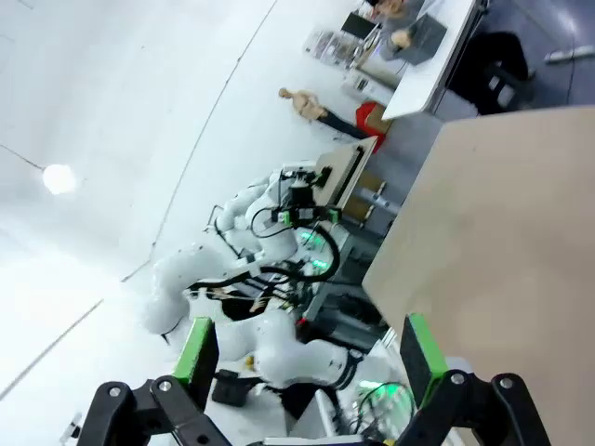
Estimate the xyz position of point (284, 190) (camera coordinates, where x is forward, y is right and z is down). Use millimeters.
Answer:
(793, -34, -90)

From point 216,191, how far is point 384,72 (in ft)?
10.322

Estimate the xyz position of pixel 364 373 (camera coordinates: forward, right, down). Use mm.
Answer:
(877, 184, 405)

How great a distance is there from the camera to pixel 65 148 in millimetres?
4836

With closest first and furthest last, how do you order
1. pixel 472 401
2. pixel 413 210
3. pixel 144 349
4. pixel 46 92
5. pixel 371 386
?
1. pixel 472 401
2. pixel 371 386
3. pixel 413 210
4. pixel 144 349
5. pixel 46 92

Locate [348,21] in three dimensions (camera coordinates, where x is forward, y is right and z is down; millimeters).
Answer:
(3443, 577, -2435)

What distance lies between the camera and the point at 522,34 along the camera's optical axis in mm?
2035

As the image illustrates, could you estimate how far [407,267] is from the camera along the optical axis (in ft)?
2.769

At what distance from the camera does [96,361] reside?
258.6 centimetres

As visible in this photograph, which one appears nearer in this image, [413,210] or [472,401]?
[472,401]

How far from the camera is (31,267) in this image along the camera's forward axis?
3.258m

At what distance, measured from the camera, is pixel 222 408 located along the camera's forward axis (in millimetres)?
2990

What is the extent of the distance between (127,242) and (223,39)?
3741 millimetres

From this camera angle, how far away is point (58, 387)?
200.4 centimetres

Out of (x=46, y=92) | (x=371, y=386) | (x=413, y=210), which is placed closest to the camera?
(x=371, y=386)

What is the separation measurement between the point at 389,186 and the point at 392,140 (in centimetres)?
97.4

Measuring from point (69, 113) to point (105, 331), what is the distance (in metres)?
4.002

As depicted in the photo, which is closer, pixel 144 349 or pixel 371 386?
pixel 371 386

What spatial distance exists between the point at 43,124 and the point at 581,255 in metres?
6.917

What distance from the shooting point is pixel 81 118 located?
15.617 ft

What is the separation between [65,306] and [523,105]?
4.610 meters

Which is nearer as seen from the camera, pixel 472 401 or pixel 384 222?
pixel 472 401

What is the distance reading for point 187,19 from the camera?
4.590m
